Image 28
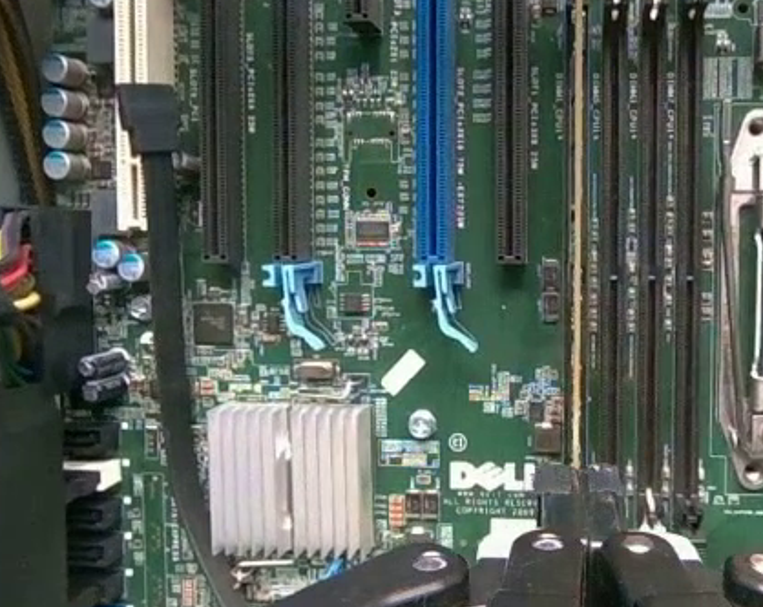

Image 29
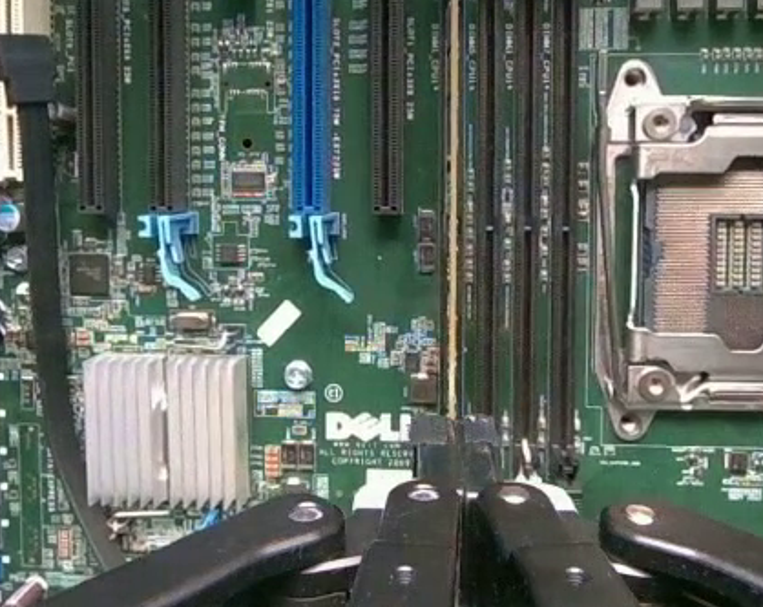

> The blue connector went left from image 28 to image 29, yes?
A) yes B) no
A) yes
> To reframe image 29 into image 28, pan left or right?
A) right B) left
B) left
